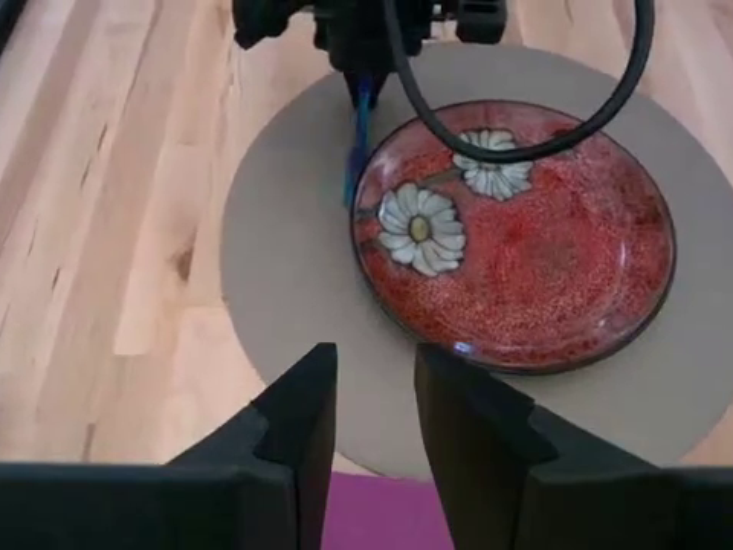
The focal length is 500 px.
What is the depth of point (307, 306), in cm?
34.2
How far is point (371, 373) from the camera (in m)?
0.320
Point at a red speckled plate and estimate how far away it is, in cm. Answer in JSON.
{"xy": [516, 254], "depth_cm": 33.8}
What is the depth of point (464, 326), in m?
0.317
